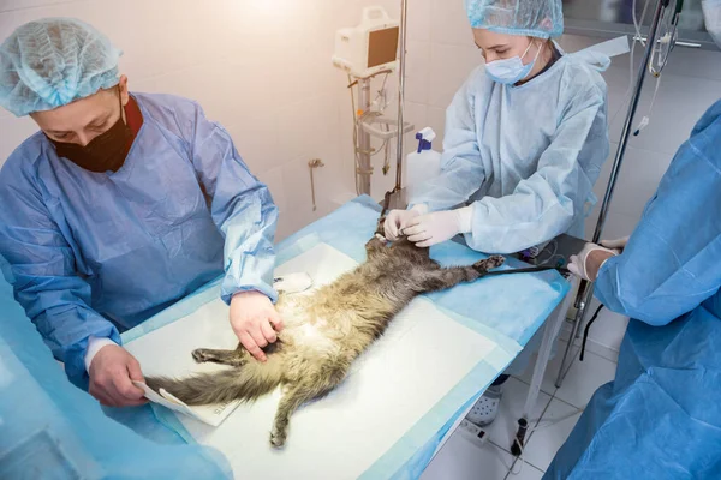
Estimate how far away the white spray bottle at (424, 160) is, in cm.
212.3
